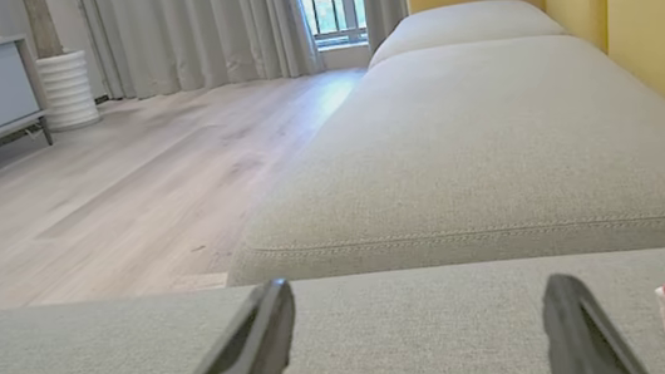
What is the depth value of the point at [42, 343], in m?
about 0.426 m
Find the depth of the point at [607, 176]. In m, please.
about 0.580 m
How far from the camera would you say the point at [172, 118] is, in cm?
about 319.8 cm
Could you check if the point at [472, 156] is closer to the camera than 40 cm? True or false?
false
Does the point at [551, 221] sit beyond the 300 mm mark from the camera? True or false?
true
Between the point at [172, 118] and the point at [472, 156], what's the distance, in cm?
about 270.9 cm
